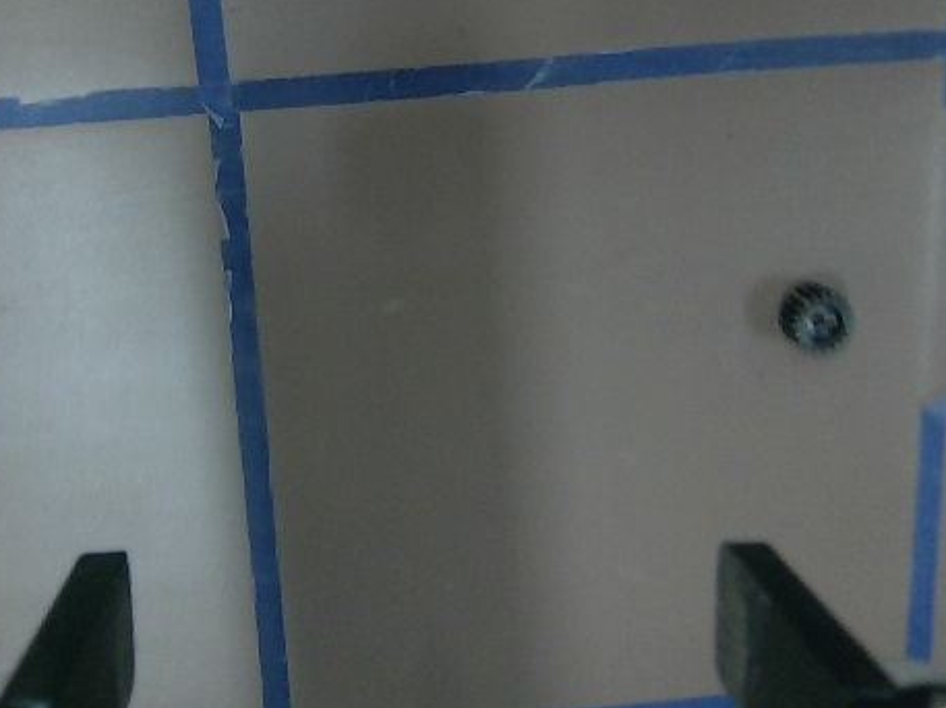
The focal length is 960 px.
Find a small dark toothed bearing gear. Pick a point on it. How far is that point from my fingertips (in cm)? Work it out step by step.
Where the fingertips would meet: pixel (417, 565), depth ≈ 16.0 cm
Small dark toothed bearing gear: pixel (814, 311), depth ≈ 32.8 cm
Ahead = object depth - fingertip depth = 32.8 - 16.0 = 16.8 cm
Right of the fingertips ≈ 14.9 cm
Down from the fingertips ≈ -2.7 cm
Total distance = √(ahead² + right² + down²) = √(16.8² + 14.9² + (-2.7)²) = 22.6 cm
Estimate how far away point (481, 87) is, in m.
0.311
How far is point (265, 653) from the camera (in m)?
0.353
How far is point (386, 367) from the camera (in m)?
0.331
